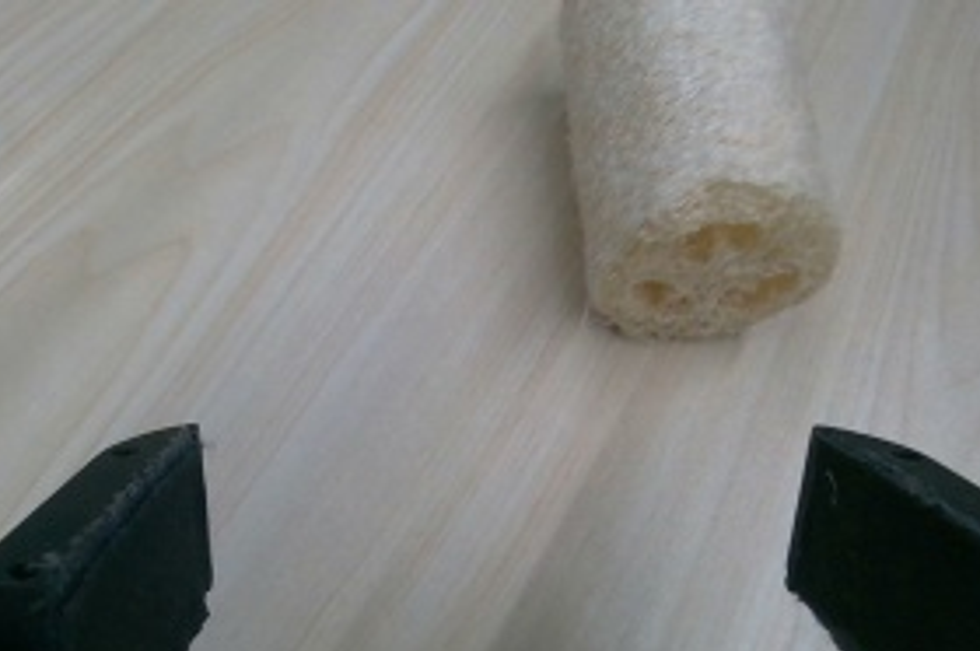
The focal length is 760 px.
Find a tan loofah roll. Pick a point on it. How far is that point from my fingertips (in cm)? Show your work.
Where the fingertips would meet: at (499, 470), depth ≈ 11.4 cm
Tan loofah roll: at (705, 197), depth ≈ 13.0 cm
Ahead = object depth - fingertip depth = 13.0 - 11.4 = 1.6 cm
Right of the fingertips ≈ 3.7 cm
Down from the fingertips ≈ -4.6 cm
Straight-line distance = sqrt(ahead^2 + right^2 + down^2) = sqrt(1.6^2 + 3.7^2 + (-4.6)^2) = 6.1 cm
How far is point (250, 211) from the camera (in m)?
0.179
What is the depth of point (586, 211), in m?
0.155
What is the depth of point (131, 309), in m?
0.166
